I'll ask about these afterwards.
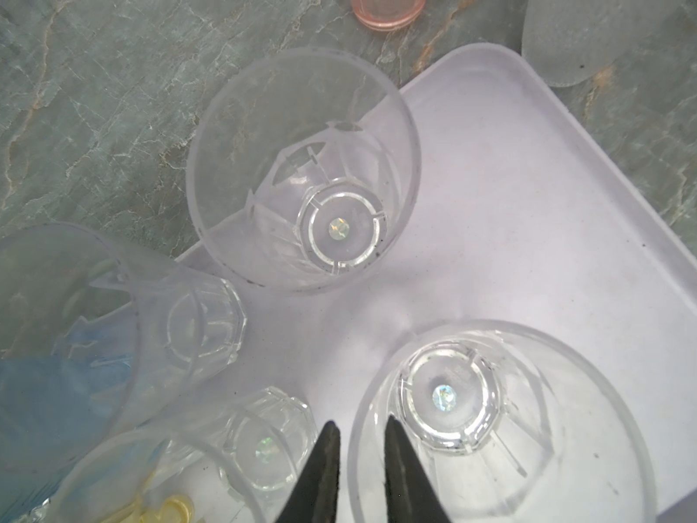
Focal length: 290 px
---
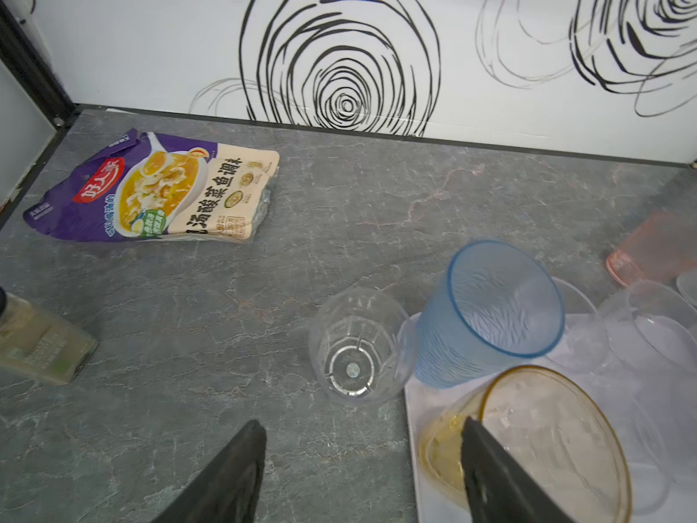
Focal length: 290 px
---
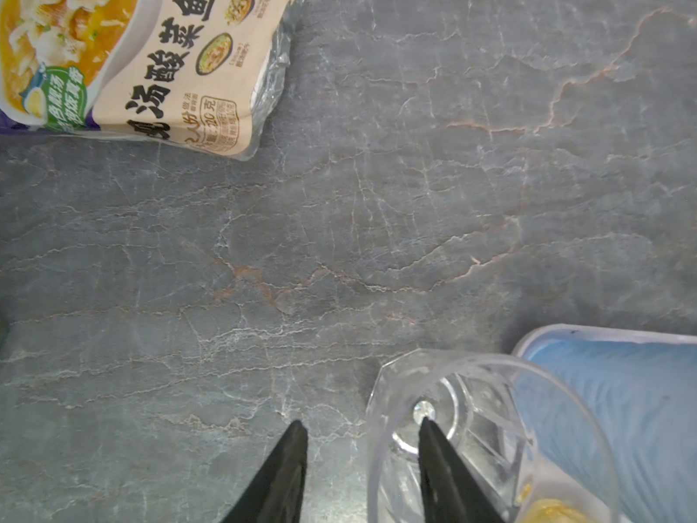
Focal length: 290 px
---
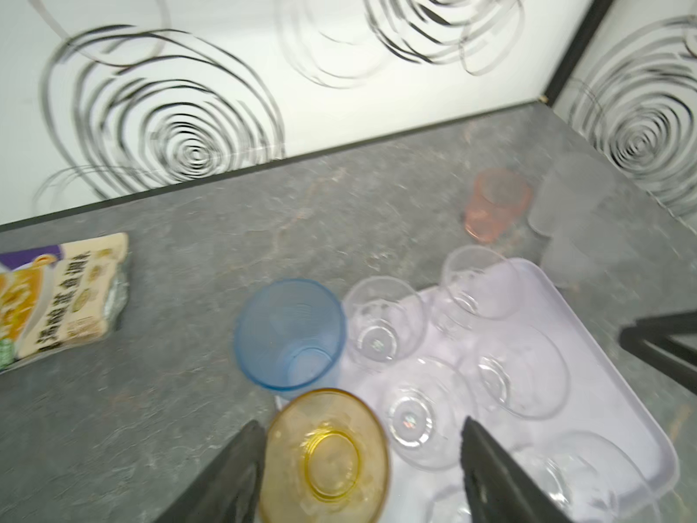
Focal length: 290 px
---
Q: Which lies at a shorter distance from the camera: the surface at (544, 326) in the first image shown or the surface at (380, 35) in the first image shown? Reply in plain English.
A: The surface at (544, 326) in the first image shown.
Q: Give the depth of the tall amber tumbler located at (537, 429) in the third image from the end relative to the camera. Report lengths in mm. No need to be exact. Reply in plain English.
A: It's about 161 mm away.
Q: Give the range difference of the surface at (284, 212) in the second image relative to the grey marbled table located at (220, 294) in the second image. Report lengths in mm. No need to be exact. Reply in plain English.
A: By about 66 mm.
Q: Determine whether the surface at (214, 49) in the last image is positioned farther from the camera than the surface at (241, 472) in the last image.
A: yes
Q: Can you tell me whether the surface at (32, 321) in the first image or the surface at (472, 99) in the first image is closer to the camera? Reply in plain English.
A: The surface at (32, 321) in the first image is closest.
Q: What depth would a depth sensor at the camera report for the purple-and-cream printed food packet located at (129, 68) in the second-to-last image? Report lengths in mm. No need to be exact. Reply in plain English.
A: I'd estimate 174 mm.
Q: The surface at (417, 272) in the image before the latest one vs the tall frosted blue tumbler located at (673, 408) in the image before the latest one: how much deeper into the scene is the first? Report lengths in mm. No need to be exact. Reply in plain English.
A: By about 99 mm.
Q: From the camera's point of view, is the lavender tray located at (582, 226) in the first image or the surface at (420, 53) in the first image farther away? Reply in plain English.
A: That would be the surface at (420, 53) in the first image.
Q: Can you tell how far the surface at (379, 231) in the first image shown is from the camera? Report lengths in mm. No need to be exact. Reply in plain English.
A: 187 mm.
